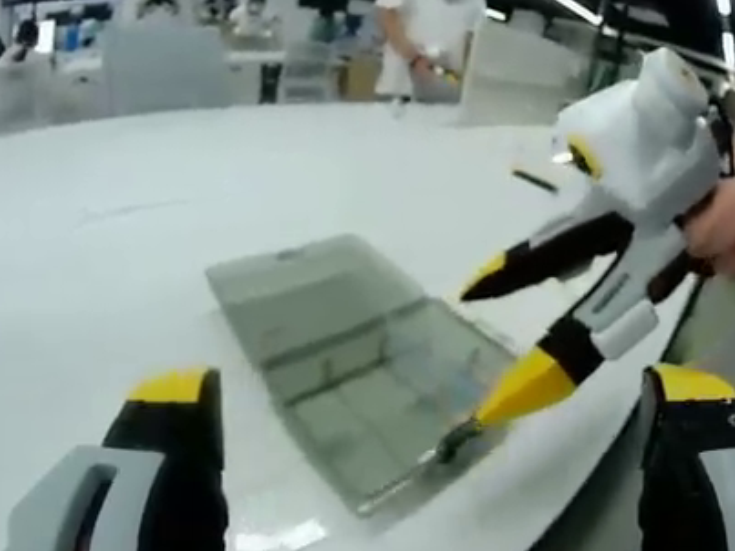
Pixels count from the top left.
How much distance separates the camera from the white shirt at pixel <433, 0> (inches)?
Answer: 48.7 inches.
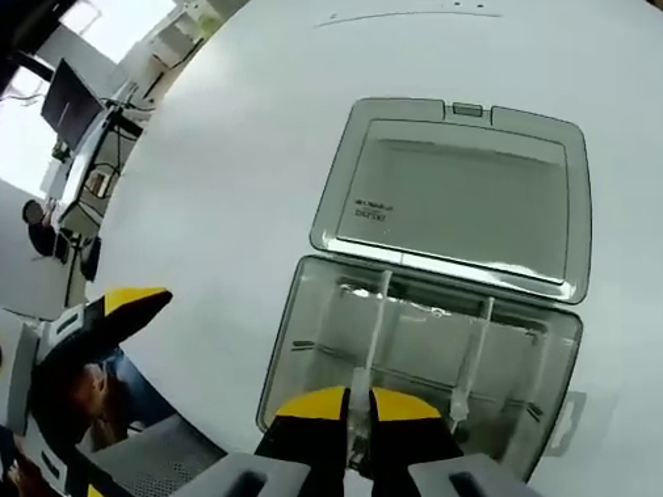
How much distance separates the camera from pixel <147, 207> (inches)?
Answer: 14.9 inches.
